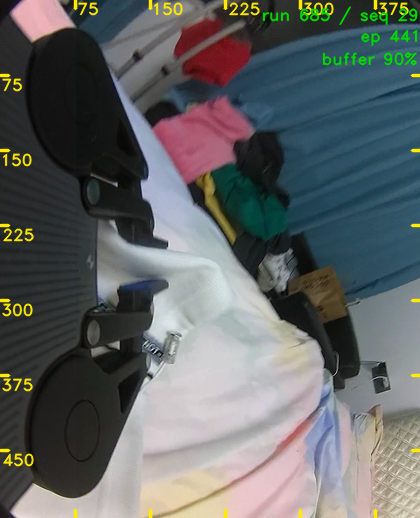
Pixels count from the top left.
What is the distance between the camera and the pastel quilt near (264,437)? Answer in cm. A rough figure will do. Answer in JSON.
{"estimate_cm": 24}

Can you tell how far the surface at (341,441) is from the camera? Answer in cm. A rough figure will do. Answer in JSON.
{"estimate_cm": 44}

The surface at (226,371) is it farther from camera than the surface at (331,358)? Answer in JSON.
{"estimate": false}

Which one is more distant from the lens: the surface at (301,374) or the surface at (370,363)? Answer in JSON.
{"estimate": "surface at (370,363)"}

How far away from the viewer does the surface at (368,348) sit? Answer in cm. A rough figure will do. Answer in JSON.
{"estimate_cm": 114}

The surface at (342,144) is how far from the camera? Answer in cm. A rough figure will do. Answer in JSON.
{"estimate_cm": 106}

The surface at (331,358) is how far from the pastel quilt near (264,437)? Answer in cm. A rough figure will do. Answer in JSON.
{"estimate_cm": 69}

